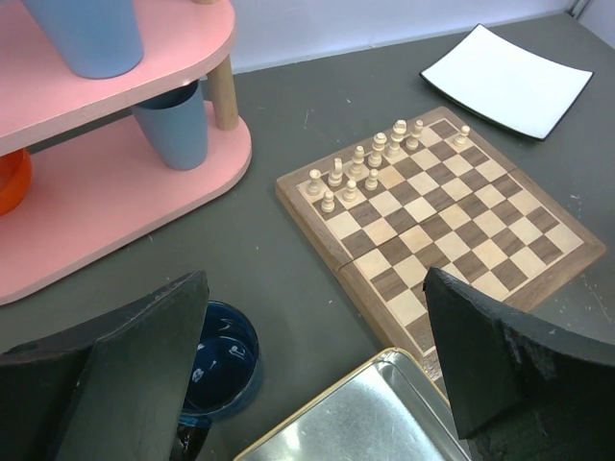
Should the operator aim the camera further right or left to push the board at 452,206 out of the frame sooner?
left
If you had to nudge the pale cream chessmen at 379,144 into the gripper's reach, which direction, right or left, in the camera frame would you nudge it?
left
Turning the photo 90 degrees so its right edge becomes the bottom, would the pale cream chessmen be above or below the gripper?
below
